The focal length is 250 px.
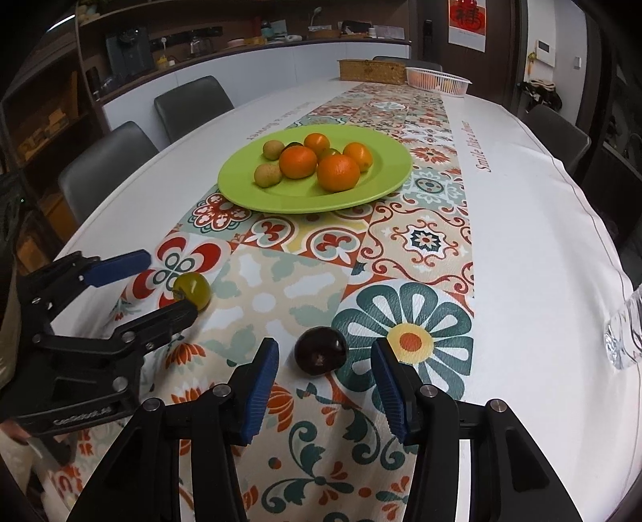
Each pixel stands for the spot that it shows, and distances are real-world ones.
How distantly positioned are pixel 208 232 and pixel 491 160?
1.323 feet

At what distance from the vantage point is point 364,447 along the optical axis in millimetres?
105

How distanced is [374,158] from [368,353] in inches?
8.74

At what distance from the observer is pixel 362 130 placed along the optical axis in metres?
0.297

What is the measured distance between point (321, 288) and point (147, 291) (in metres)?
0.155

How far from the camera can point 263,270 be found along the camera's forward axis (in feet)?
0.596

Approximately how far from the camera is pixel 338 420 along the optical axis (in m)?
0.116

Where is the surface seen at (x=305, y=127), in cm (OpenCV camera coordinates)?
(-2.8, -22.0, 31.7)

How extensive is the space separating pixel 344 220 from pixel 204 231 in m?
0.134

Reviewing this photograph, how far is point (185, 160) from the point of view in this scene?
353mm

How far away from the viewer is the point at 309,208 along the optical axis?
0.621 ft

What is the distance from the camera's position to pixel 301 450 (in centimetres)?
10.6

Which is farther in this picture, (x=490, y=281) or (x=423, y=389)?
(x=490, y=281)

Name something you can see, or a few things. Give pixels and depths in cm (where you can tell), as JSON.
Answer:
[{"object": "dark plum", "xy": [320, 349], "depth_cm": 12.0}, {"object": "desk", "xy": [542, 241]}]

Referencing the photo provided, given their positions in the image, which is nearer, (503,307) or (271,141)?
(503,307)

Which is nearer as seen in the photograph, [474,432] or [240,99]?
[474,432]

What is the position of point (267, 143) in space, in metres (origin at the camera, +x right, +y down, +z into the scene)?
(-0.072, -0.166, 0.272)

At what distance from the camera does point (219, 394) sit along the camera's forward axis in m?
0.073
